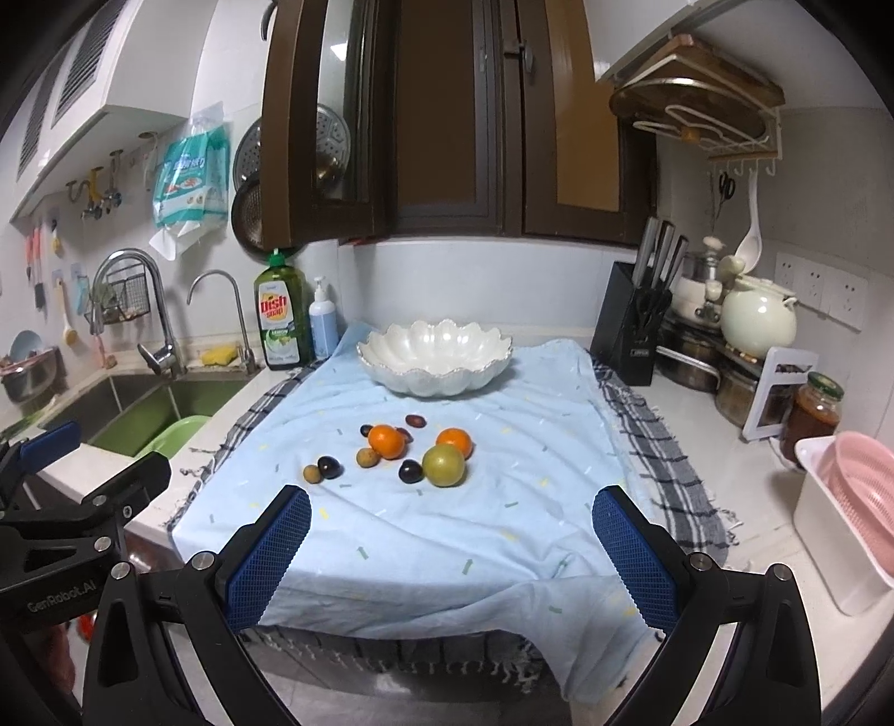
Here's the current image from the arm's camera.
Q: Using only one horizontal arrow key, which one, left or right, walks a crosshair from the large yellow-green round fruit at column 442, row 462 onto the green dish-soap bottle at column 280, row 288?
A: Left.
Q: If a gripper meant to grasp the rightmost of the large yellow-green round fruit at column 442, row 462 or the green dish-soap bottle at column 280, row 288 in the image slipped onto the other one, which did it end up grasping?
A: The green dish-soap bottle.
